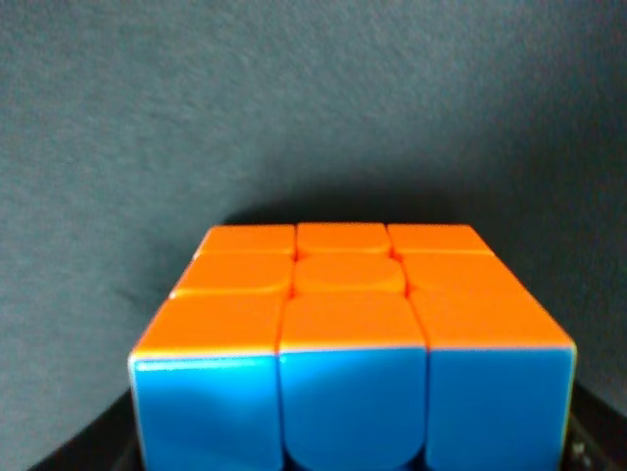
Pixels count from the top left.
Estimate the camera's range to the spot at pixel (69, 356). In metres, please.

0.137

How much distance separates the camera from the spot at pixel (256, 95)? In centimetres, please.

12.3

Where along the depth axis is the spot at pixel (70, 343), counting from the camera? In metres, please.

0.136

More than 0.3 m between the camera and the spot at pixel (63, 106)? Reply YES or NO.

NO

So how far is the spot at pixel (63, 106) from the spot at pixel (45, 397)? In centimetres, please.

6.6

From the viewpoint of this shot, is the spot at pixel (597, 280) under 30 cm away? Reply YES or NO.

YES

